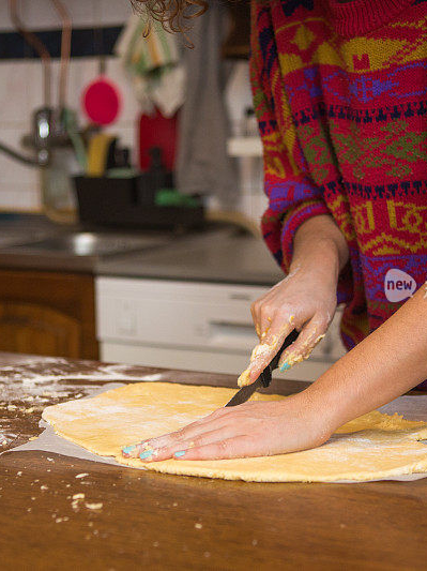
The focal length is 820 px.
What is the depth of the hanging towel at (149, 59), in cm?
235.4
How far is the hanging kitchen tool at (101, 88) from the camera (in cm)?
247.9
